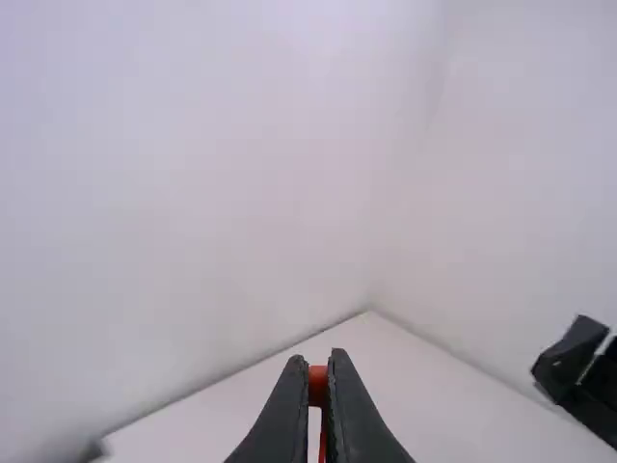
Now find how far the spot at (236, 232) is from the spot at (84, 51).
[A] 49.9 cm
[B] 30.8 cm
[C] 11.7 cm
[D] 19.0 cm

B

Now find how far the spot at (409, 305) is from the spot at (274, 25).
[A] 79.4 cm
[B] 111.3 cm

A

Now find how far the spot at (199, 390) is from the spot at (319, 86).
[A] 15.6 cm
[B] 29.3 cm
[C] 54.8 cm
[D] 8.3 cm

C

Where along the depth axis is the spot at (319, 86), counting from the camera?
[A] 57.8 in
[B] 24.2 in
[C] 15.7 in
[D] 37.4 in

B

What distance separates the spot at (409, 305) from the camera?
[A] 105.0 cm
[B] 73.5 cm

A

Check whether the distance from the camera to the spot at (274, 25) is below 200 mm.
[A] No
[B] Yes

A

